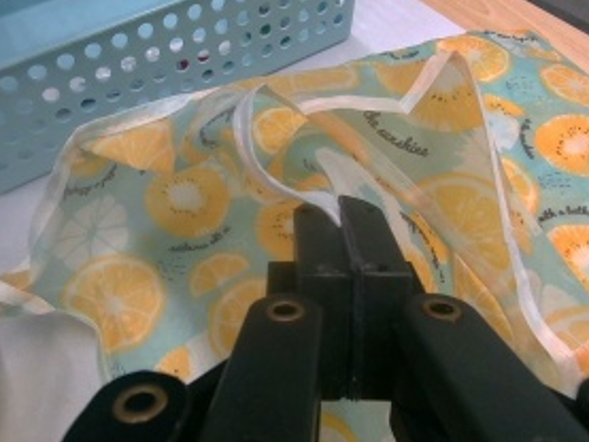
Compared with the spot at column 528, row 196, the spot at column 203, row 88 is farther from the lens by four centimetres.
The picture puts the spot at column 28, row 60 at a depth of twenty-two centimetres.
In camera coordinates, the spot at column 13, row 20 has a depth of thirty-seven centimetres.
Along the camera's viewing axis, the spot at column 166, row 334 is twenty-two centimetres out.
The straight-line distance between the spot at column 528, row 196 and the spot at column 166, row 334 is twenty-one centimetres.
From the look of it, the spot at column 90, row 92 is twenty-five centimetres from the camera.
The depth of the spot at column 43, row 372 is twenty-two centimetres.
The segment joining the spot at column 13, row 20 and the spot at column 203, row 88 has a length of twenty centimetres.
